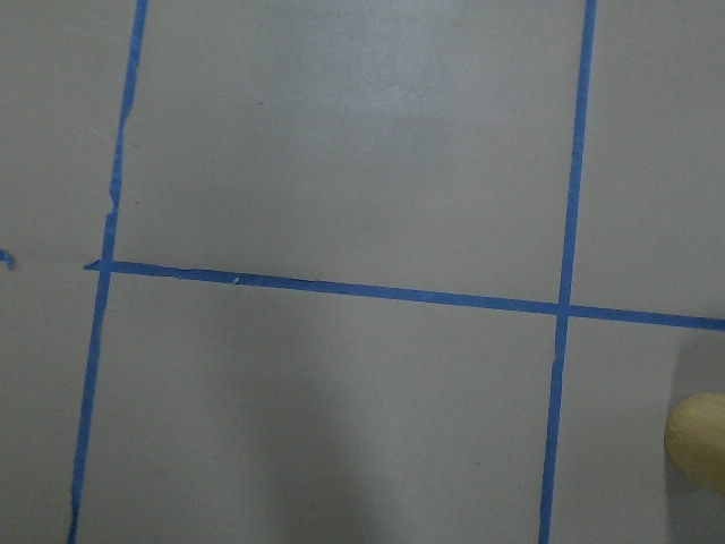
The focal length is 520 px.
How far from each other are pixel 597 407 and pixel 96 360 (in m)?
0.435

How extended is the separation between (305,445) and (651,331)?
0.319 m

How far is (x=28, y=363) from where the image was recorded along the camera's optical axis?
0.448 meters

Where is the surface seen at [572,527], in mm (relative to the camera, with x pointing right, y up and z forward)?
(181, -223, 453)

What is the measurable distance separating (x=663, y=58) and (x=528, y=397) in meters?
0.326

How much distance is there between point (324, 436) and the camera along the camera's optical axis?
451mm

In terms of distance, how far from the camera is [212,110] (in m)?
0.458

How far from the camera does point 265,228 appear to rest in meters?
0.455

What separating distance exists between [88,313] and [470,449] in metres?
0.350

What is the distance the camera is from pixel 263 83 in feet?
1.508

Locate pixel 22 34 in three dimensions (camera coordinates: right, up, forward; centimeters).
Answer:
(-30.1, 20.8, 45.9)

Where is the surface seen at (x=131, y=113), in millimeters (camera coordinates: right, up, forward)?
(-203, 137, 458)

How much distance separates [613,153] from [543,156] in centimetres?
6.3

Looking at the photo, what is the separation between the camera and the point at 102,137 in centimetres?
45.7

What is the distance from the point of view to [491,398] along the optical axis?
0.455 metres

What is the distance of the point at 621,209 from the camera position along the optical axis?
0.463 meters

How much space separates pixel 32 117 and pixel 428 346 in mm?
400

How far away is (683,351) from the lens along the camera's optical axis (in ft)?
1.509
